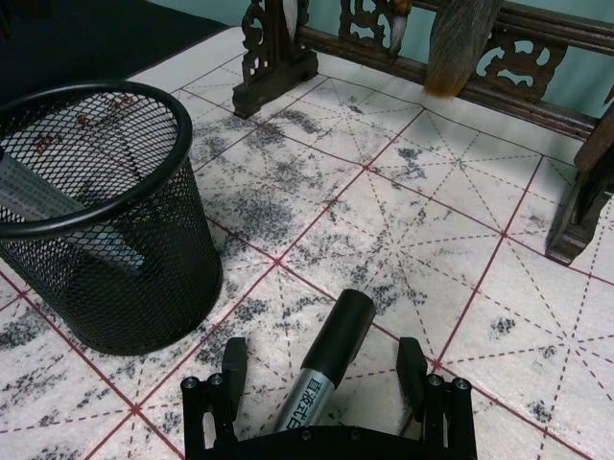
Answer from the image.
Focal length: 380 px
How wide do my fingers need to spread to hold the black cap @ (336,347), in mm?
Roughly 19 mm.
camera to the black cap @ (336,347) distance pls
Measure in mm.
Approximately 170 mm.
